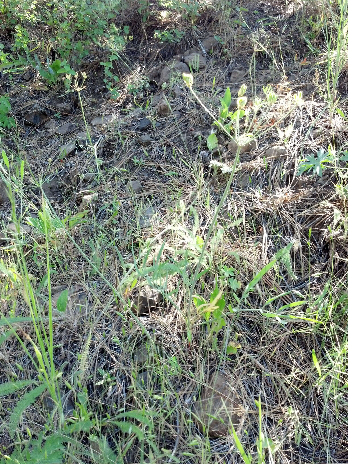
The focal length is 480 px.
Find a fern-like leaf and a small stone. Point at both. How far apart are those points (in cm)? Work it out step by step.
Fern-like leaf: pixel (23, 407), depth ~ 89.7 cm
Small stone: pixel (217, 407), depth ~ 93.5 cm
Offset across the image ~ 36.3 cm
Depth offset = 93.5 - 89.7 = 3.8 cm
Distance = sqrt(offset across the image**2 + depth offset**2) = sqrt(36.3**2 + 3.8**2) = 36.5 cm
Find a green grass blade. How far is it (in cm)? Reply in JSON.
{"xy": [258, 278], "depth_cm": 101.0}
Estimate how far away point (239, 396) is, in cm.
94.7
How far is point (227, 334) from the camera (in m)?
1.018
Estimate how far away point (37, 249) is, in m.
1.207
